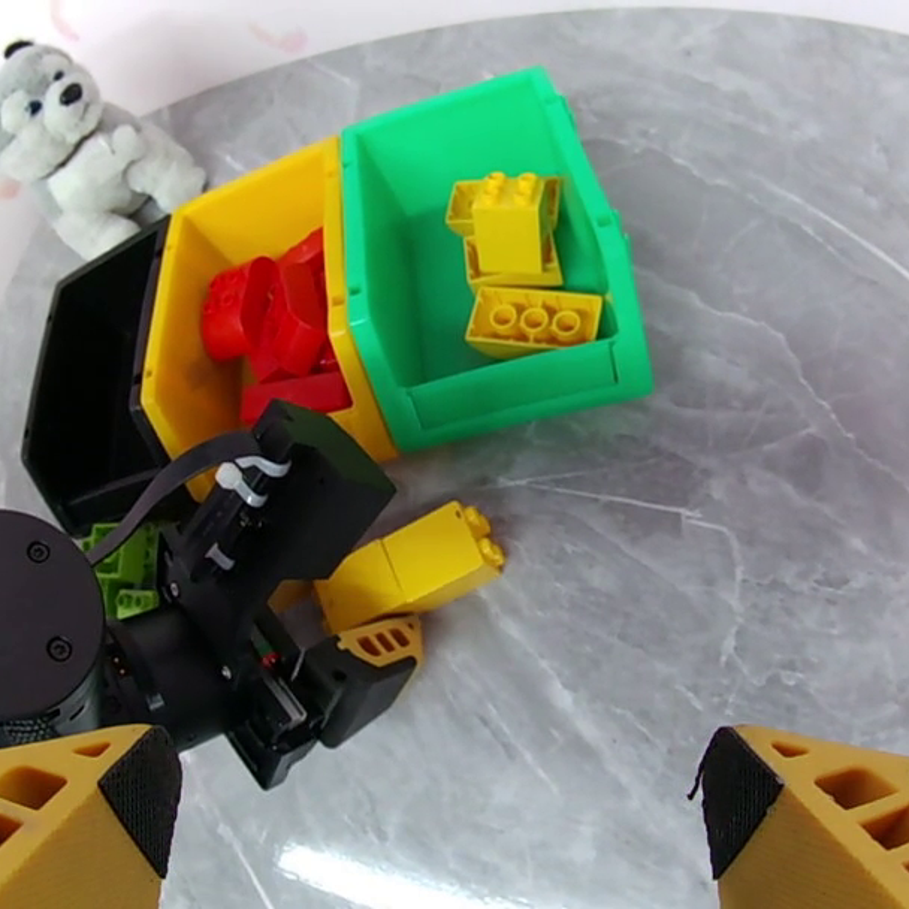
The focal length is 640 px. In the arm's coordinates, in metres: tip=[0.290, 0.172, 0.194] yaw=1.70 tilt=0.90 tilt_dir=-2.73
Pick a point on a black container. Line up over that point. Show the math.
Black container: at (75, 404)
Where the gripper would land: (586, 718)
Error right in the picture: about -0.315 m
Error up in the picture: about 0.191 m
Picture right, in the arm's axes = (cos(yaw), sin(yaw)) = (cos(1.70), sin(1.70)) = (-0.129, 0.992)
Picture up, in the arm's axes = (-sin(yaw), cos(yaw)) = (-0.992, -0.129)
Move = error right * picture right + error up * picture up = -0.315 * (-0.129, 0.992) + 0.191 * (-0.992, -0.129) = (-0.149, -0.337) m
Goal = tip + move = (0.290, 0.172) + (-0.149, -0.337) = (0.141, -0.165) m
Length of the move = sqrt((-0.149)^2 + (-0.337)^2) = 0.368 m
Lined up to begin with (within 0.02 m)? 0.368 >= 0.02, so no
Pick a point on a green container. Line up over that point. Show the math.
Green container: at (524, 396)
Where the gripper would land: (586, 718)
Error right in the picture: about -0.013 m
Error up in the picture: about 0.138 m
Picture right, in the arm's axes = (cos(yaw), sin(yaw)) = (cos(1.70), sin(1.70)) = (-0.129, 0.992)
Picture up, in the arm's axes = (-sin(yaw), cos(yaw)) = (-0.992, -0.129)
Move = error right * picture right + error up * picture up = -0.013 * (-0.129, 0.992) + 0.138 * (-0.992, -0.129) = (-0.135, -0.031) m
Goal = tip + move = (0.290, 0.172) + (-0.135, -0.031) = (0.155, 0.141) m
Length of the move = sqrt((-0.135)^2 + (-0.031)^2) = 0.139 m
Lined up to begin with (within 0.02 m)? 0.139 >= 0.02, so no
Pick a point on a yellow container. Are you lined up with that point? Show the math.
Yellow container: at (172, 314)
Where the gripper would land: (586, 718)
Error right in the picture: about -0.195 m
Error up in the picture: about 0.208 m
Picture right, in the arm's axes = (cos(yaw), sin(yaw)) = (cos(1.70), sin(1.70)) = (-0.129, 0.992)
Picture up, in the arm's axes = (-sin(yaw), cos(yaw)) = (-0.992, -0.129)
Move = error right * picture right + error up * picture up = -0.195 * (-0.129, 0.992) + 0.208 * (-0.992, -0.129) = (-0.181, -0.220) m
Goal = tip + move = (0.290, 0.172) + (-0.181, -0.220) = (0.109, -0.048) m
Length of the move = sqrt((-0.181)^2 + (-0.220)^2) = 0.285 m
Lined up (within 0.02 m)? 0.285 >= 0.02, so no
